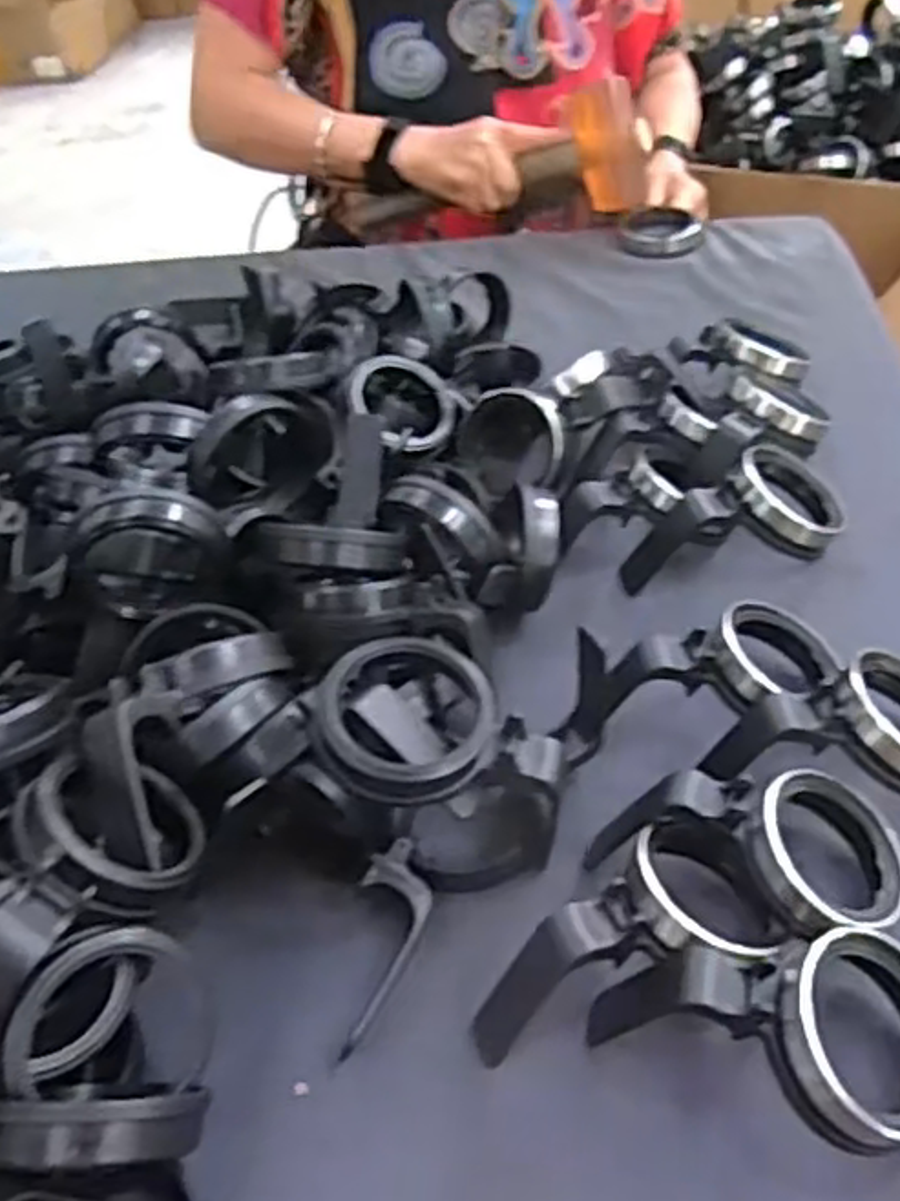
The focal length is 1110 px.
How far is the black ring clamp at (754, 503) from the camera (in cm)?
65.1
